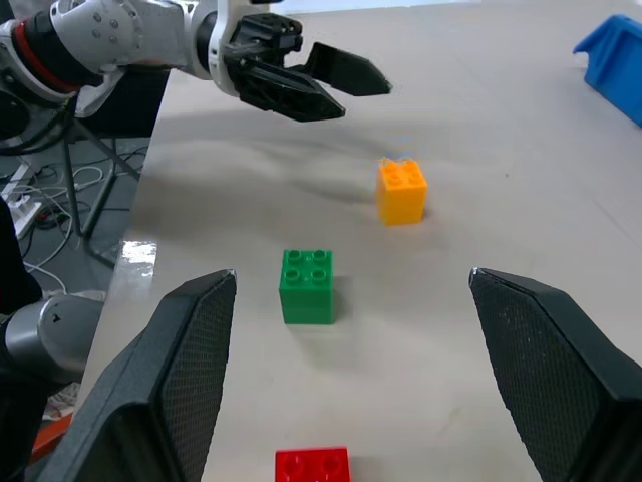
<question>Need to know the nearer one: pixel (606, 77) or pixel (289, 78).</question>
<answer>pixel (289, 78)</answer>
<question>Is the camera closer to pixel (169, 112) than to pixel (315, 258)? Return a boolean.</question>
<answer>False</answer>
<question>Pick the farther one: pixel (440, 462) or pixel (22, 316).</question>
<answer>That would be pixel (22, 316).</answer>
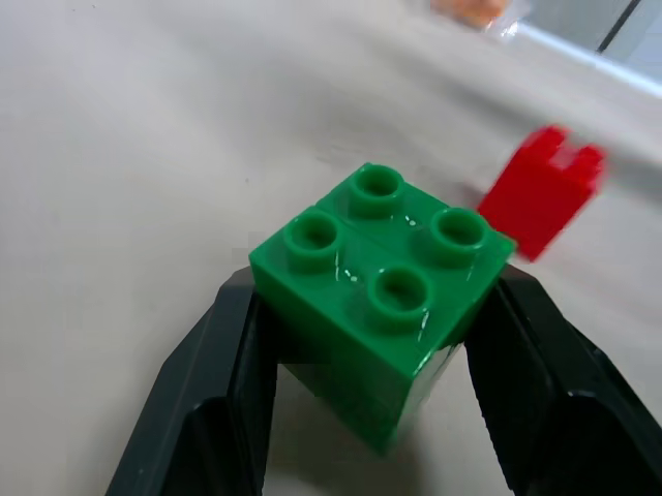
<question>Need to know the nearer one: pixel (522, 194) or pixel (368, 227).</question>
<answer>pixel (368, 227)</answer>
<question>Is the camera closer to pixel (469, 101) than to pixel (471, 364)? Return a boolean.</question>
<answer>False</answer>
